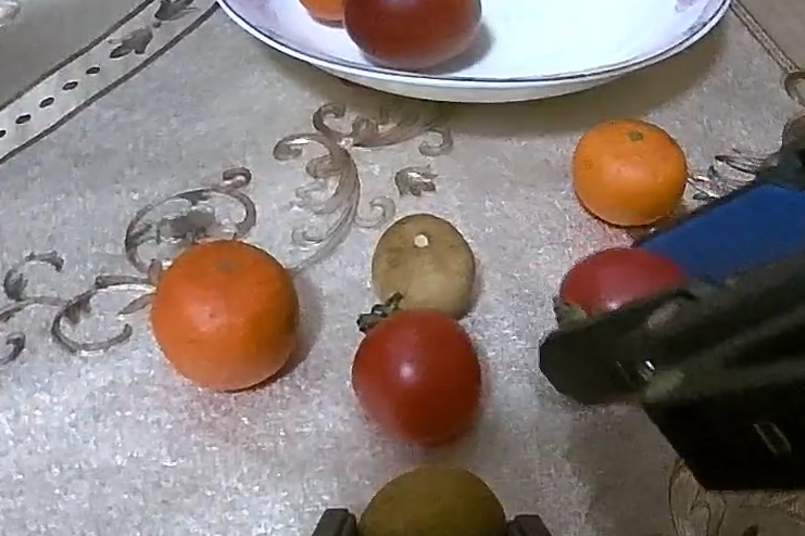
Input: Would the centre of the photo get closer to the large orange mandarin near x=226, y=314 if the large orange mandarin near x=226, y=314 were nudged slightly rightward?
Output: Yes.
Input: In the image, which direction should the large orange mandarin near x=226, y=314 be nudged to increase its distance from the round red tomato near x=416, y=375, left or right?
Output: Left.
